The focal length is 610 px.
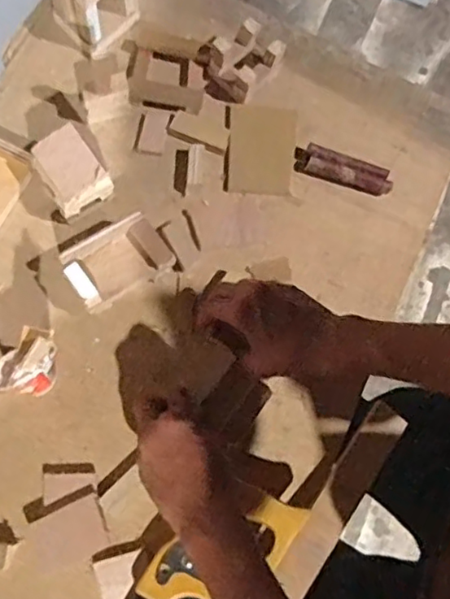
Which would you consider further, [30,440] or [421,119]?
[421,119]

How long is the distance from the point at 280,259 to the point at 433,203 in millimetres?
196

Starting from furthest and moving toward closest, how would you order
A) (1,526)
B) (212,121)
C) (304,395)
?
(212,121) > (304,395) > (1,526)

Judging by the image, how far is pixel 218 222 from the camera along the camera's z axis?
0.675 m

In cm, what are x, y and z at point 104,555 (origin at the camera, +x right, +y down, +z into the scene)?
(-11.4, 24.2, 57.3)

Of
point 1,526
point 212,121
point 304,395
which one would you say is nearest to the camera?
point 1,526

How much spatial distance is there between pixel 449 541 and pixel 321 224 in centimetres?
34.4

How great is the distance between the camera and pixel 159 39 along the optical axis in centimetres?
69.5

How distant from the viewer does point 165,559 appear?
56.1cm

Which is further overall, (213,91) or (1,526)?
(213,91)

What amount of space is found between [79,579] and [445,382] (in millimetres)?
375

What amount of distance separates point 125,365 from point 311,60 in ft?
1.425

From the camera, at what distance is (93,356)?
0.628 metres

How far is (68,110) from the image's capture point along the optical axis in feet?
2.282

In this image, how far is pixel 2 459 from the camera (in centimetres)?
58.9

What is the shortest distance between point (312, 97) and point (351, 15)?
1.117 m

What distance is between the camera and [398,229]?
702mm

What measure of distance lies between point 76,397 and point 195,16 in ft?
1.605

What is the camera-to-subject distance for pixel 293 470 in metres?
0.625

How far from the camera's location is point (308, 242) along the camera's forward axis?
0.688 metres

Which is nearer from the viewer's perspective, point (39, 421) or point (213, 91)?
point (39, 421)

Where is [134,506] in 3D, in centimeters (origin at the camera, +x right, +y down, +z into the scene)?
(-8.8, 20.0, 58.6)

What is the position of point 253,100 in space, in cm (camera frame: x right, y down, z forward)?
(3.3, -23.7, 72.1)
